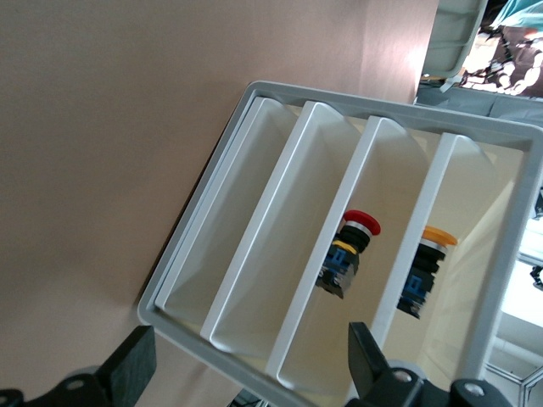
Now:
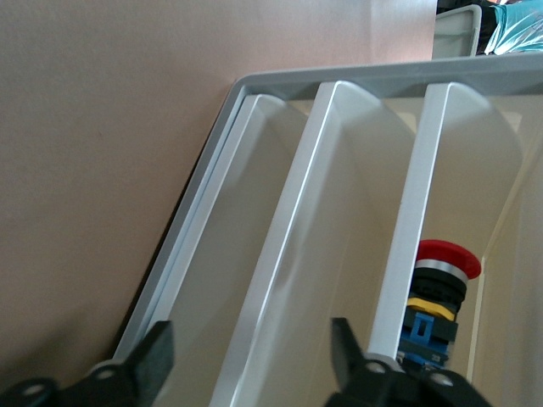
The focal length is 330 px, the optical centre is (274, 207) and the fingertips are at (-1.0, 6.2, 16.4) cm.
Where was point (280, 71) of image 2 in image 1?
[281, 84]
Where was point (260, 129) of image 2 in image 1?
[263, 121]
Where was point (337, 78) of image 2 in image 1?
[318, 99]
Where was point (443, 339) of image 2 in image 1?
[347, 262]
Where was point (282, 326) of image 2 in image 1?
[263, 252]
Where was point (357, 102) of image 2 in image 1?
[329, 115]
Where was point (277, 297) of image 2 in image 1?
[262, 234]
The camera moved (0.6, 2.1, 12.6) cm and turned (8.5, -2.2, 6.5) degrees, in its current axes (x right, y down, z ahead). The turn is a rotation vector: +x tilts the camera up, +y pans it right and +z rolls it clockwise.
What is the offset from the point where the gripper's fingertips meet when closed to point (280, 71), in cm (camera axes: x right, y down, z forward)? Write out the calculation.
Match in image 1: (281, 84)
Lens distortion: small
With the camera's turn undone = (281, 84) rotated by (-8.5, 2.2, -6.5) degrees = (282, 136)
Disparity in y = 136 - 71 = 65 px
Pixels from centre = 136 - 207 = -71 px
Depth = (focal length × move down - pixels from centre × move ahead) / disparity = (330 × 2.1 - (-71) × 12.6) / 65 = (693 - (-894.6)) / 65 = 1587.6 / 65 = 24.4 cm
Right of the camera = (x - centre x) × depth / focal length = (280 - 274) × 24.4 / 330 = 0.4 cm
Down from the camera = (y - centre y) × depth / focal length = (71 - 207) × 24.4 / 330 = -10.1 cm
Offset = (right, down, depth) - fingertips = (0.4, -10.1, 24.4) - (-1.0, 6.2, 16.4) = (1.4, -16.3, 8.0) cm
Between the fingers? no
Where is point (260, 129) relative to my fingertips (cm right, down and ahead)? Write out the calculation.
Match in image 1: (263, 121)
Lens distortion: small
With the camera's turn undone = (263, 121) rotated by (-8.5, 2.2, -6.5) degrees = (269, 173)
Disparity in y = 173 - 129 = 44 px
Pixels from centre = 173 - 207 = -34 px
Depth = (focal length × move down - pixels from centre × move ahead) / disparity = (330 × 2.1 - (-34) × 12.6) / 44 = (693 - (-428.4)) / 44 = 1121.4 / 44 = 25.5 cm
Right of the camera = (x - centre x) × depth / focal length = (260 - 274) × 25.5 / 330 = -1.1 cm
Down from the camera = (y - centre y) × depth / focal length = (129 - 207) × 25.5 / 330 = -6.0 cm
Offset = (right, down, depth) - fingertips = (-1.1, -6.0, 25.5) - (-1.0, 6.2, 16.4) = (-0.1, -12.2, 9.1) cm
Between the fingers? no
